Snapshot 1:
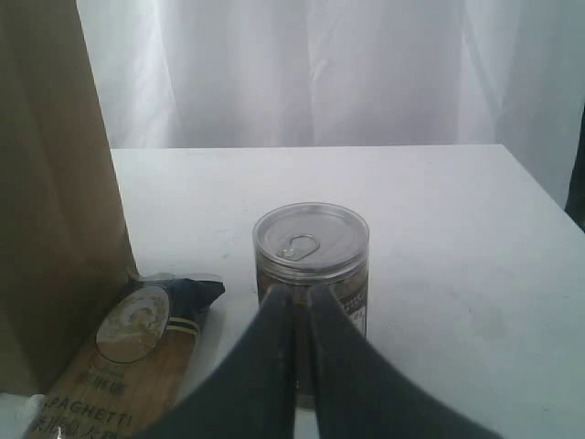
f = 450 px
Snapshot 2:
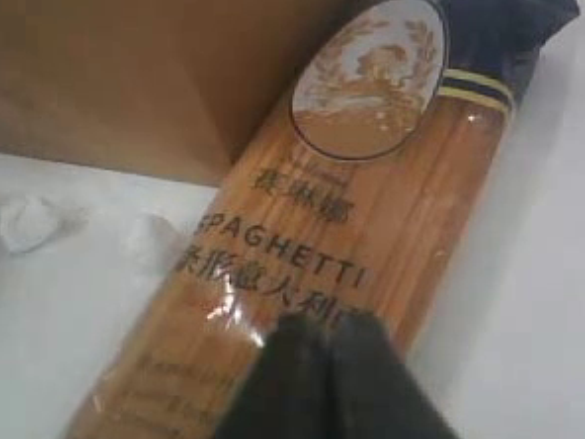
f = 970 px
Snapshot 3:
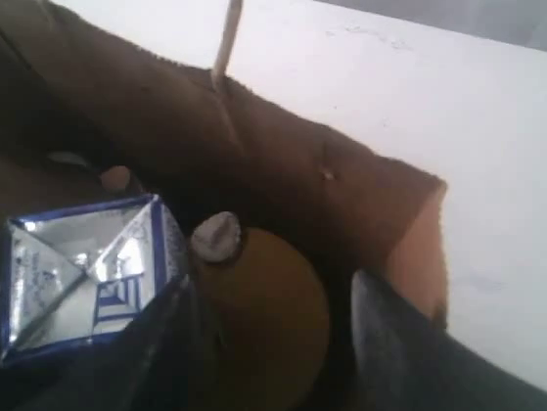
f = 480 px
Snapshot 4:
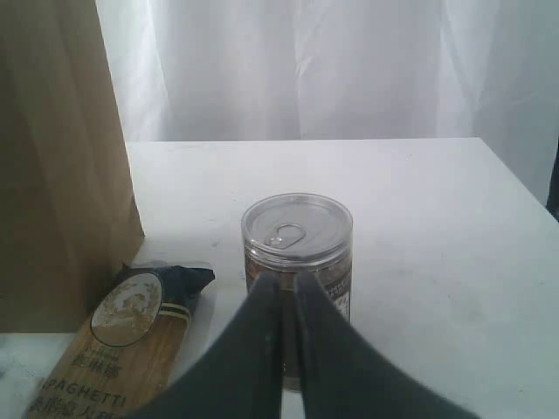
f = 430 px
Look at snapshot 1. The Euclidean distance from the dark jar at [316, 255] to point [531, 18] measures 623 millimeters.
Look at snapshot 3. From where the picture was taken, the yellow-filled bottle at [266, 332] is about 212 millimeters away.
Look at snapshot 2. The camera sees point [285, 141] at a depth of 323 millimeters.
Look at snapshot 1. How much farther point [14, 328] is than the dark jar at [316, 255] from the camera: 42 millimeters.
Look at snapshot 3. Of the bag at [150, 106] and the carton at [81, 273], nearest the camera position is the carton.
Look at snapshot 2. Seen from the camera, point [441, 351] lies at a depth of 283 millimeters.
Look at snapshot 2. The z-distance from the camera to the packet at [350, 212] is 300 millimeters.
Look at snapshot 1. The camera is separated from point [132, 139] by 863 millimeters.
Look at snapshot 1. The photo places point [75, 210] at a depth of 348 millimeters.
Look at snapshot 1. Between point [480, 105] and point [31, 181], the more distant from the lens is point [480, 105].
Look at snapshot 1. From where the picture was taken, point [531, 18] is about 689 millimeters away.
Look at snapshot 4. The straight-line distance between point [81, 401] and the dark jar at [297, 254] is 172 millimeters.
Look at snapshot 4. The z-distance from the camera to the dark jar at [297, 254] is 265 millimeters.
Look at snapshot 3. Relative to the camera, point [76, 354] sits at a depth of 121 millimeters.
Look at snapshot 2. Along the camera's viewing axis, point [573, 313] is 279 millimeters out.
